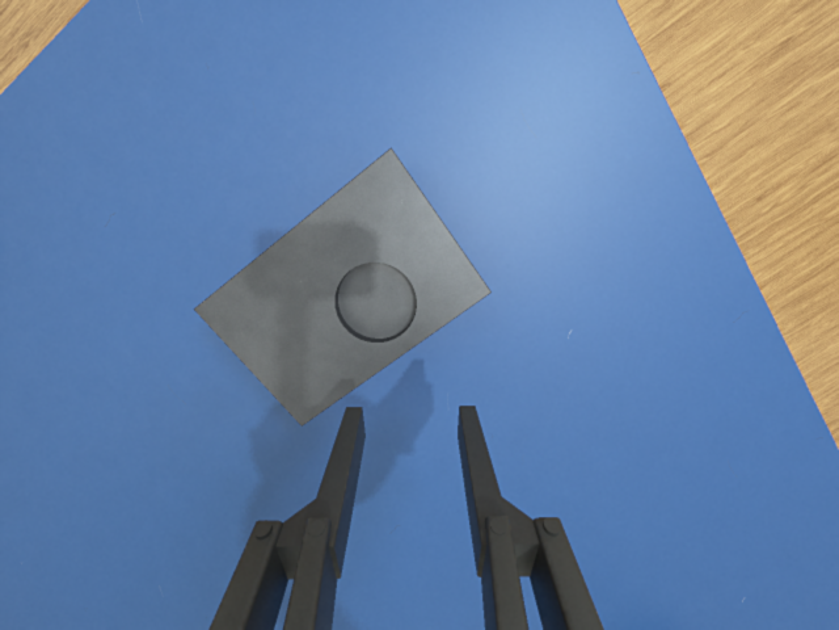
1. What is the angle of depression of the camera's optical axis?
76°
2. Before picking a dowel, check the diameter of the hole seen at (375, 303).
0.042 metres
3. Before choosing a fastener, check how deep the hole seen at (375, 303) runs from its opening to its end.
0.007 metres
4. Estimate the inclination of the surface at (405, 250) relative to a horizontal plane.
0°
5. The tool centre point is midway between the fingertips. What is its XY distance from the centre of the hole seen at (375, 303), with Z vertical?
0.048 metres
